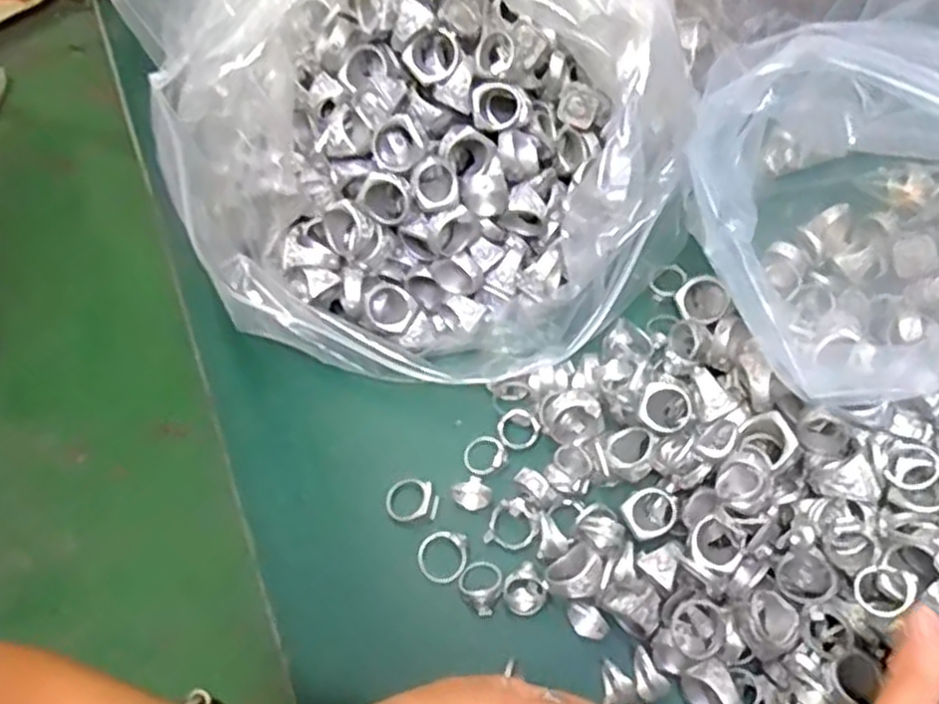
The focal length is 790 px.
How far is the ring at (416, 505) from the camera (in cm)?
39.1
